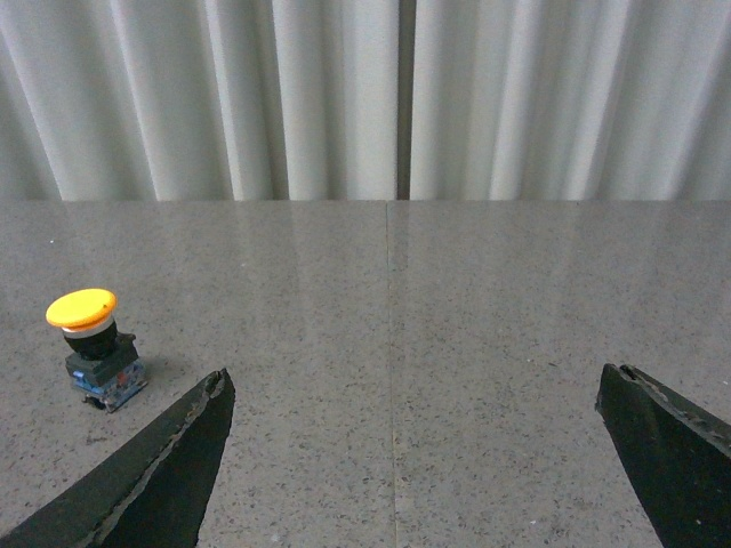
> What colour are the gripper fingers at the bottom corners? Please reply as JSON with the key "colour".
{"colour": "black"}
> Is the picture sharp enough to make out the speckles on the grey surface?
Yes, the image is clear enough that the fine speckles show.
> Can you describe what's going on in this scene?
A small object with a round, flat top and a dark, blocky base stands on the left of a speckled grey surface. Two dark gripper fingers reach in from the lower corners, and a pale pleated curtain or panel hangs across the back. The rest of the surface is empty.
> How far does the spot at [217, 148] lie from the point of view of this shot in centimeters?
66.9 cm from the camera.
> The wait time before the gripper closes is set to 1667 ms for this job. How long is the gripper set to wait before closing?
It is set to wait 1667 ms before closing.
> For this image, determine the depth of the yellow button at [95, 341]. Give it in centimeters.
It's about 27.8 cm away.
